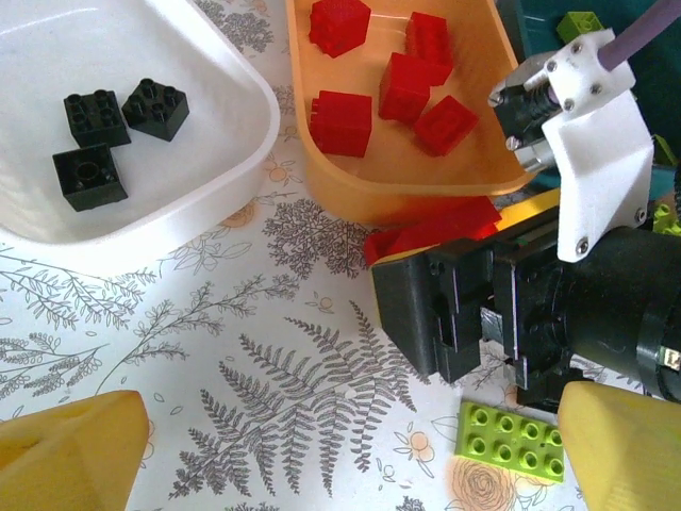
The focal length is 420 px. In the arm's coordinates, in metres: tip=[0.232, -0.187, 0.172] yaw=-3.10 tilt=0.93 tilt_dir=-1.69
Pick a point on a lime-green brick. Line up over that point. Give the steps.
Lime-green brick: pixel (514, 442)
Where the gripper would land: (296, 441)
Gap right in the image ≈ 0.128 m
Gap up in the image ≈ -0.003 m
Image right, in the arm's axes = (cos(yaw), sin(yaw)) = (cos(-3.10), sin(-3.10)) = (-0.999, -0.042)
Image up, in the arm's axes = (-sin(yaw), cos(yaw)) = (0.042, -0.999)
Move = gap right × image right + gap up × image up = 0.128 × (-0.999, -0.042) + (-0.003) × (0.042, -0.999) = (-0.128, -0.002) m
Goal = tip + move = (0.232, -0.187) + (-0.128, -0.002) = (0.104, -0.189) m
Length of the move = √((-0.128)² + (-0.002)²) = 0.128 m
Already lined up (within 0.02 m)? 0.128 ≥ 0.02, so no
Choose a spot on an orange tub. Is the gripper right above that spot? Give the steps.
Orange tub: pixel (396, 185)
Where the gripper would land: (296, 441)
Gap right in the image ≈ 0.046 m
Gap up in the image ≈ 0.128 m
Image right, in the arm's axes = (cos(yaw), sin(yaw)) = (cos(-3.10), sin(-3.10)) = (-0.999, -0.042)
Image up, in the arm's axes = (-sin(yaw), cos(yaw)) = (0.042, -0.999)
Move = gap right × image right + gap up × image up = 0.046 × (-0.999, -0.042) + 0.128 × (0.042, -0.999) = (-0.041, -0.130) m
Goal = tip + move = (0.232, -0.187) + (-0.041, -0.130) = (0.191, -0.317) m
Length of the move = √((-0.041)² + (-0.130)²) = 0.136 m
Lined up (within 0.02 m)? 0.136 ≥ 0.02, so no
